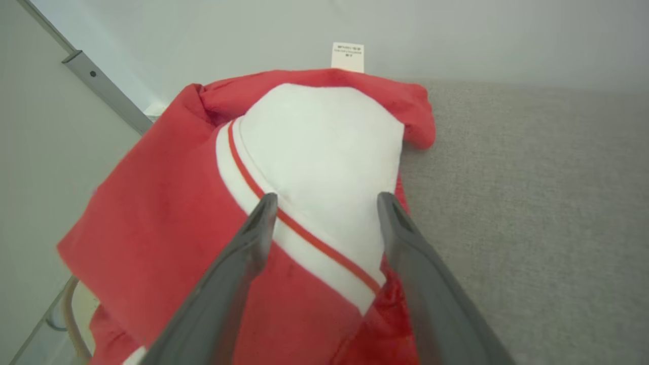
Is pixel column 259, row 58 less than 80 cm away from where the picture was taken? yes
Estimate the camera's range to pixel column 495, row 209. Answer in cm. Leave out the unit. 13.8
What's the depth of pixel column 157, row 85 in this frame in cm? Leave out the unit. 56.7
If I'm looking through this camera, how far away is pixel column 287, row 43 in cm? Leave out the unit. 38.8
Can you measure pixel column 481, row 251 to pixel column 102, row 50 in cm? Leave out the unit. 79.4
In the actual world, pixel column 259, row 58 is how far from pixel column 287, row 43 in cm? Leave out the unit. 6.6
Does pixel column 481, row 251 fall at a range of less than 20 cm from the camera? yes
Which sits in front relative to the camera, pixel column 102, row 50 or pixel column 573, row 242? pixel column 573, row 242
